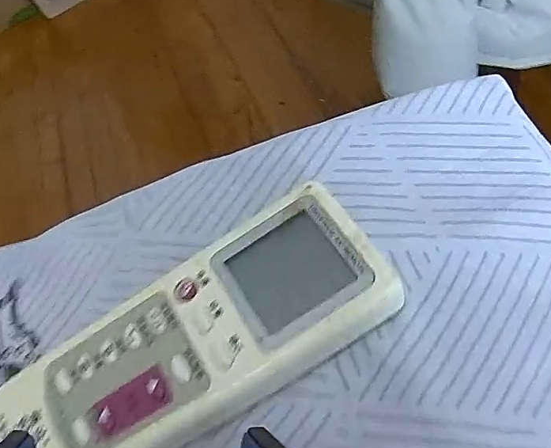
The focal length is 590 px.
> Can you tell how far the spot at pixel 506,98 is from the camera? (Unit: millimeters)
Approximately 201mm
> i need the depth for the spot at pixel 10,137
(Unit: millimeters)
Approximately 1518mm
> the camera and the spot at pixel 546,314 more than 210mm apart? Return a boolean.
False
